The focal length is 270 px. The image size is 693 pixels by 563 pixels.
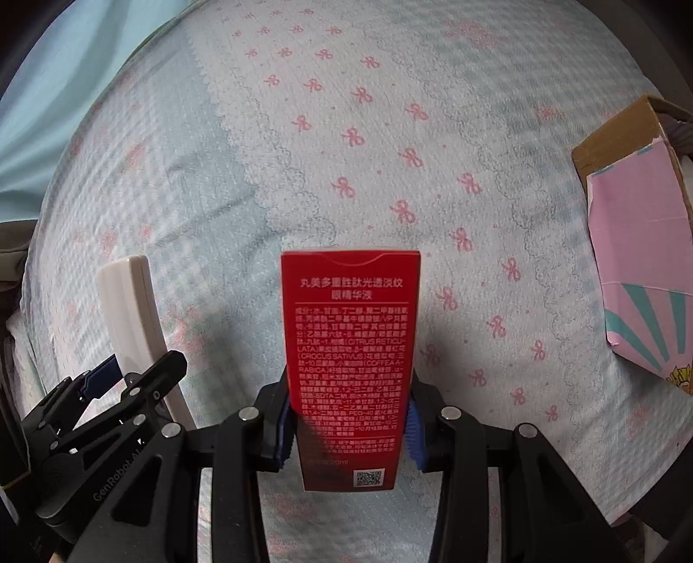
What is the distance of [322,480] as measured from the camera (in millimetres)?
93

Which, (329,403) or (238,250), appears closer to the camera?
(329,403)

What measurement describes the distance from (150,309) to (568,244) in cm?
27.5

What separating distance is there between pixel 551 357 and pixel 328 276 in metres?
0.174

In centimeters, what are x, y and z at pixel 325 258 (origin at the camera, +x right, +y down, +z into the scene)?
(-0.6, -1.1, 7.4)

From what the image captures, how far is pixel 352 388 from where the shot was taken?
0.272 feet

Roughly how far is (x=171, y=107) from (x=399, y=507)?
0.449 metres

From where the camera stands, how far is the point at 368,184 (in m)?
0.158

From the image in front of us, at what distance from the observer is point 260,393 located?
0.296 feet

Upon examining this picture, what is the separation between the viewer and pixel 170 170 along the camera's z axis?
0.605ft

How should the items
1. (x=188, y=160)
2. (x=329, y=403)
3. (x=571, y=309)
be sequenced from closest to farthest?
(x=329, y=403)
(x=571, y=309)
(x=188, y=160)

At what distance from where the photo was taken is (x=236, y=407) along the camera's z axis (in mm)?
194

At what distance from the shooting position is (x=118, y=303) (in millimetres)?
118

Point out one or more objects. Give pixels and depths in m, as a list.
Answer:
- red skincare carton [350, 359]: 0.081 m

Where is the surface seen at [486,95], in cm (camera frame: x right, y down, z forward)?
(10.2, -14.7, 13.1)

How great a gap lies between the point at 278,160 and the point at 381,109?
8.1 centimetres

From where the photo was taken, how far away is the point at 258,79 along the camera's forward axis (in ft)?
0.529

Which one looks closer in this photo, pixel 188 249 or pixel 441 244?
pixel 441 244
